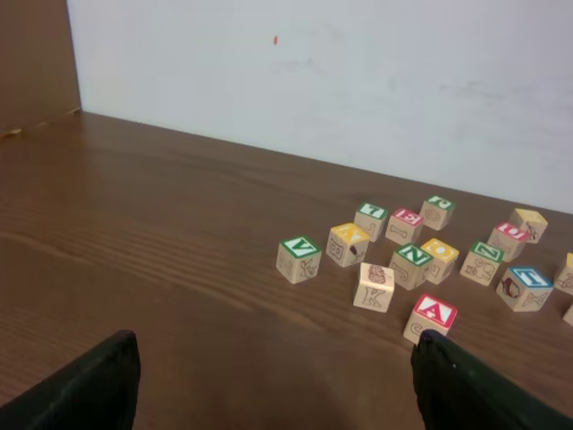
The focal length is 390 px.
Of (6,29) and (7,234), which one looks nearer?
(7,234)

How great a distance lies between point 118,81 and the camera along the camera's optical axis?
654mm

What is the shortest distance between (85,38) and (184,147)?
25.7 centimetres

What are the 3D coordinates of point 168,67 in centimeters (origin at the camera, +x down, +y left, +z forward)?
(-23.8, 19.1, 62.0)

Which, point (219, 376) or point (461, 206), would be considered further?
point (461, 206)

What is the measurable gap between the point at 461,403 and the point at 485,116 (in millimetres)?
559

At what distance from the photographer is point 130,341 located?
0.300ft

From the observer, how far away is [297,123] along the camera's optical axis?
612 millimetres

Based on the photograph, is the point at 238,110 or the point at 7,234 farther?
the point at 238,110

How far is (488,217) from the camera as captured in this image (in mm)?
532

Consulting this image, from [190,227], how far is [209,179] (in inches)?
4.66

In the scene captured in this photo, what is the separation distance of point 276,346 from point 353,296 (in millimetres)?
90

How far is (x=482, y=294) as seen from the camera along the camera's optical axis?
39.0 cm

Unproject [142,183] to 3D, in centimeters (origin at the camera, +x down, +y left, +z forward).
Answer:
(-4.1, 18.7, 49.6)

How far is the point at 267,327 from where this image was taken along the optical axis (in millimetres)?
317

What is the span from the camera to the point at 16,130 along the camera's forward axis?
22.65 inches

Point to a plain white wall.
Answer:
(367, 84)

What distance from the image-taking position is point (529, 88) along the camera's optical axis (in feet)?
1.690
